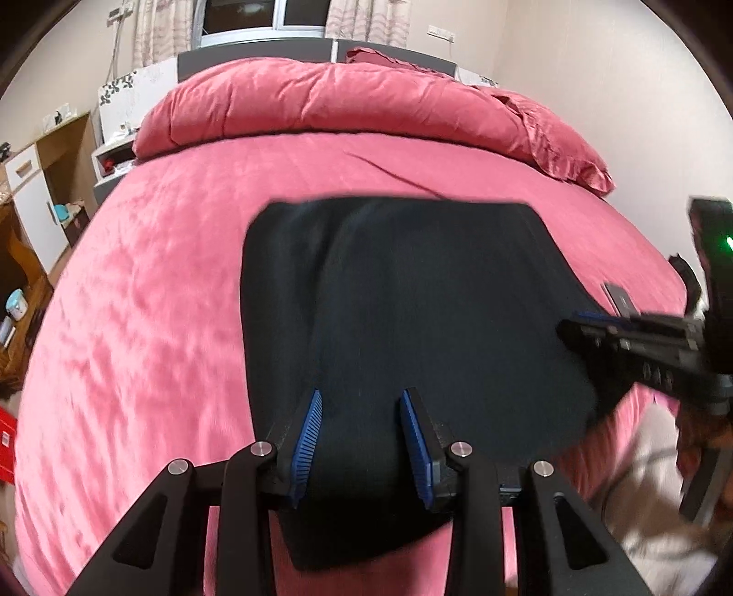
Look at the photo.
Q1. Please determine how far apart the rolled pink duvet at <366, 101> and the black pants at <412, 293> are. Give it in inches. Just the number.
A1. 23.7

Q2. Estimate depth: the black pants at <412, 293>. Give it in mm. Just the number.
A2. 173

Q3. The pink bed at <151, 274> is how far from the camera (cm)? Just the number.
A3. 22.3

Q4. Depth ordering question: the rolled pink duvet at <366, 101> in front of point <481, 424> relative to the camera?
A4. no

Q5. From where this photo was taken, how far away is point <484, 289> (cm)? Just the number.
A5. 18.2

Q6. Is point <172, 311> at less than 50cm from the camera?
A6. yes

